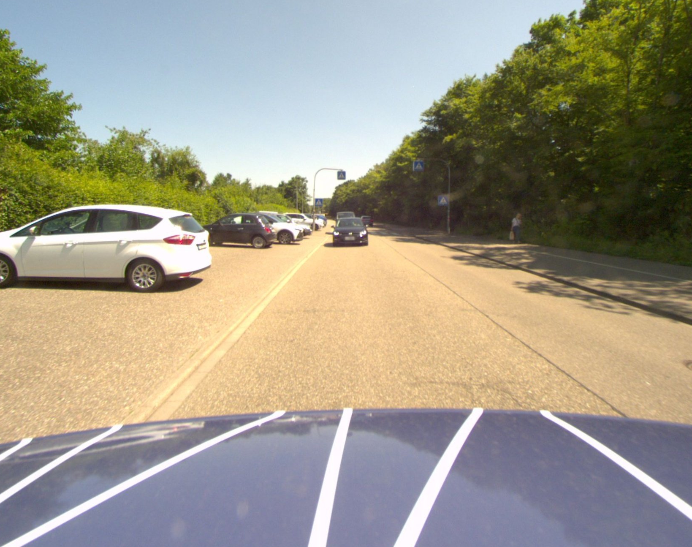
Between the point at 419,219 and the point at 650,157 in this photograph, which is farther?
the point at 419,219

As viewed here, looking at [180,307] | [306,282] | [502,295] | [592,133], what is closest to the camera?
[180,307]

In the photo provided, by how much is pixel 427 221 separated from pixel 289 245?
3098cm

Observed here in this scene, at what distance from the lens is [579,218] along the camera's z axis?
1789 centimetres

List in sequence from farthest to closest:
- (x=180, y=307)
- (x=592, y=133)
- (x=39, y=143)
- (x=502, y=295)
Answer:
1. (x=592, y=133)
2. (x=39, y=143)
3. (x=502, y=295)
4. (x=180, y=307)

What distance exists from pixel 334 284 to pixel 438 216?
37.7m

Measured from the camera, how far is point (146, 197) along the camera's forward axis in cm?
1590

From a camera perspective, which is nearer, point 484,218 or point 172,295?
point 172,295

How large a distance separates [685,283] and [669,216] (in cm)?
594

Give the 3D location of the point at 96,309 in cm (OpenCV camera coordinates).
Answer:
(-419, 56, 663)

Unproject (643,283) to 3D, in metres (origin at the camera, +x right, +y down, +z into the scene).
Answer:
(7.16, 0.20, 9.36)

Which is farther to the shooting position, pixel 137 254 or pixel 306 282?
pixel 306 282

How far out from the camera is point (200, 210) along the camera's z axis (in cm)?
2096

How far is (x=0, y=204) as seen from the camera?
9.36 m

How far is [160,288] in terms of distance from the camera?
7.24m

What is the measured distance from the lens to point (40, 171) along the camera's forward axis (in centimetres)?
1067

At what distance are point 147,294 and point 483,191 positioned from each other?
27149 millimetres

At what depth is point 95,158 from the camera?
79.7 ft

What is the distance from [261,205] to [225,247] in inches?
907

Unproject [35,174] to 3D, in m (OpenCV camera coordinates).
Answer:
(-8.48, -2.71, 10.24)

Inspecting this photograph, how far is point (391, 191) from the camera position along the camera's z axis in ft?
211

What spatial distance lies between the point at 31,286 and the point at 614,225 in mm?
18195

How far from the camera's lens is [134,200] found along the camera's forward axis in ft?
49.1
